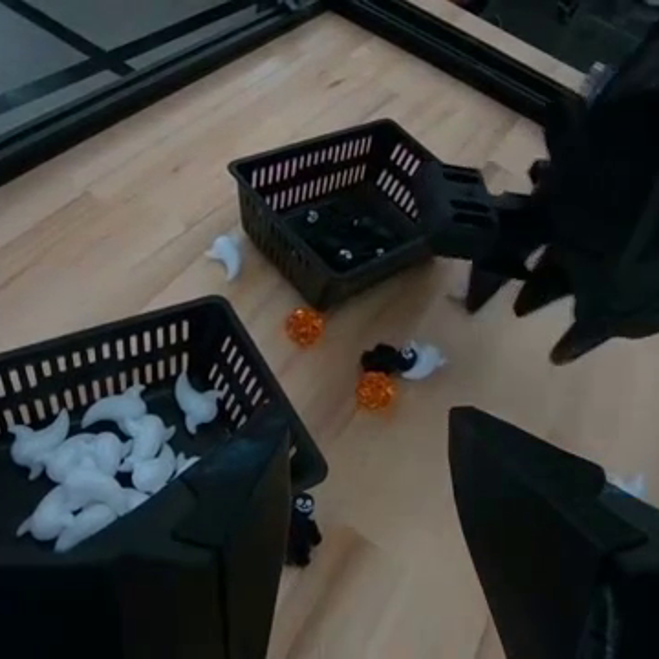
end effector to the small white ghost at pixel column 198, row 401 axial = 0.19 m
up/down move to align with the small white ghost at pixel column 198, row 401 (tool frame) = down: 0.09 m
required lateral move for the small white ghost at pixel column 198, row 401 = left
